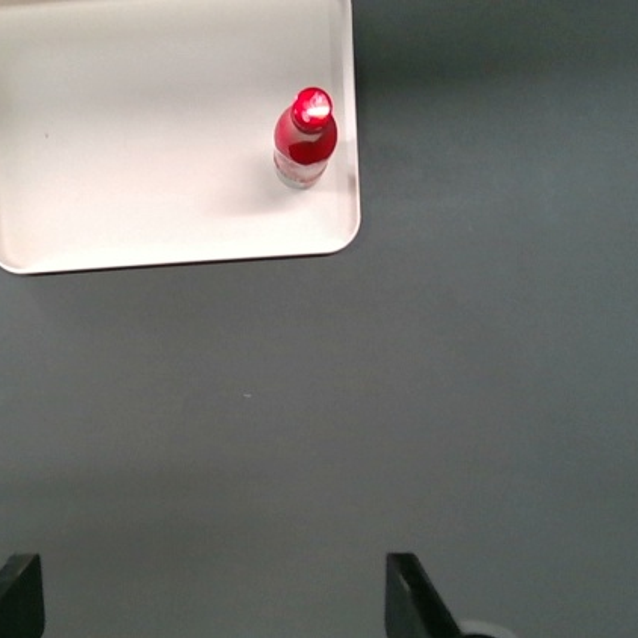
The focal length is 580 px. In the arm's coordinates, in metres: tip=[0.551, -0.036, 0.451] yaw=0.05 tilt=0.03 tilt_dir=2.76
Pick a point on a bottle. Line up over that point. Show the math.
Bottle: pixel (306, 132)
Where the gripper would land: (248, 362)
Error right in the image ≈ 0.049 m
Error up in the image ≈ 0.187 m
Image right, in the arm's axes = (cos(yaw), sin(yaw)) = (cos(0.05), sin(0.05)) = (0.999, 0.050)
Image up, in the arm's axes = (-sin(yaw), cos(yaw)) = (-0.050, 0.999)
Move = error right * image right + error up * image up = 0.049 * (0.999, 0.050) + 0.187 * (-0.050, 0.999) = (0.040, 0.189) m
Goal = tip + move = (0.551, -0.036) + (0.040, 0.189) = (0.591, 0.153) m
Length of the move = sqrt(0.040^2 + 0.189^2) = 0.193 m
Lined up before the move (within 0.02 m)? 0.193 >= 0.02, so no
